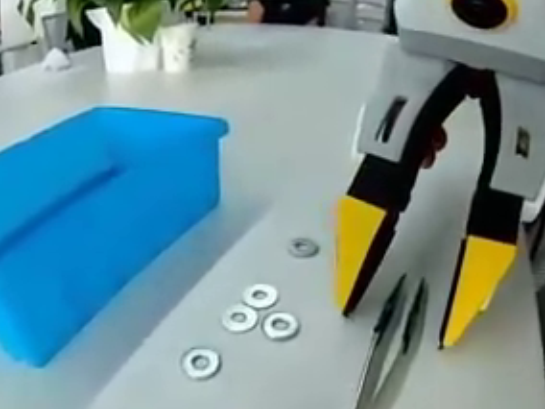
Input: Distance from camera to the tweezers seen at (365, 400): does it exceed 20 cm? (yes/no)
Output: no
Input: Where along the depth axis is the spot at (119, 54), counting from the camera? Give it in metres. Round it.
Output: 0.66 m
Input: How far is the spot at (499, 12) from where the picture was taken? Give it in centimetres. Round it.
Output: 12 cm
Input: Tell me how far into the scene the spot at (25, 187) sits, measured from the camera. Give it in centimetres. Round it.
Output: 22 cm
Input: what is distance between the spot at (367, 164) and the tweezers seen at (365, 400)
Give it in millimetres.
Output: 97 mm
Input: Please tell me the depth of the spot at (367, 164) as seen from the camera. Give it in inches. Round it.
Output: 7 in
